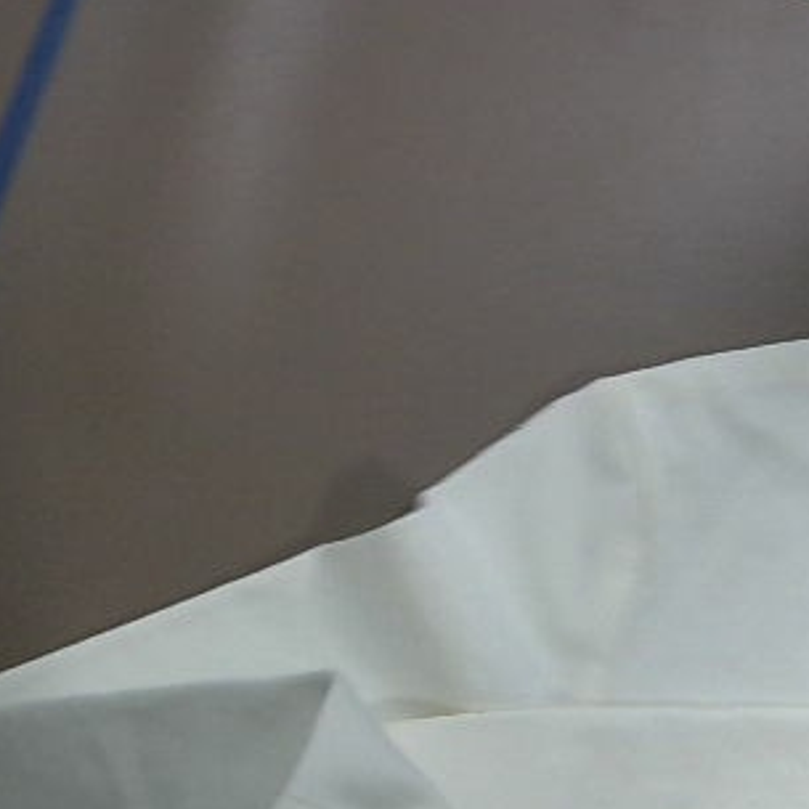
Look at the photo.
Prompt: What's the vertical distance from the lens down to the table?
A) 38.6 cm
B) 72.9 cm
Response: A

